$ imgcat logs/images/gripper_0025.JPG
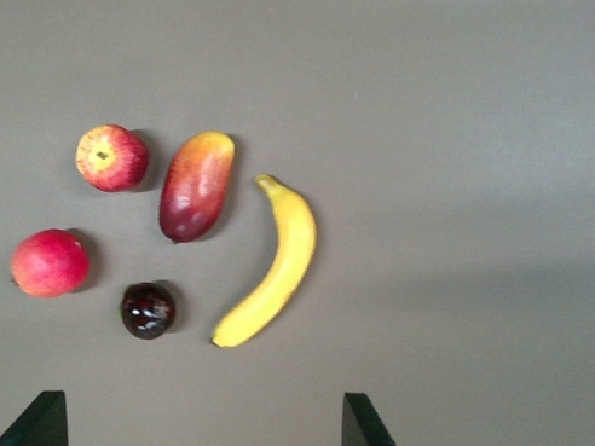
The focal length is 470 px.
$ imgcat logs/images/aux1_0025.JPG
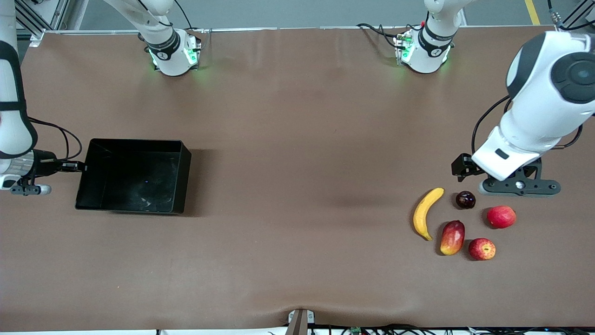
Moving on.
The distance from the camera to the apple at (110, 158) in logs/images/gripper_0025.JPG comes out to 19 in.
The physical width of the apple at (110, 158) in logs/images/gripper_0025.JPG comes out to 3 in.
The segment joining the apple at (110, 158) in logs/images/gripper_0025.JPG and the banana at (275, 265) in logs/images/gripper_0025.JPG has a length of 8 in.
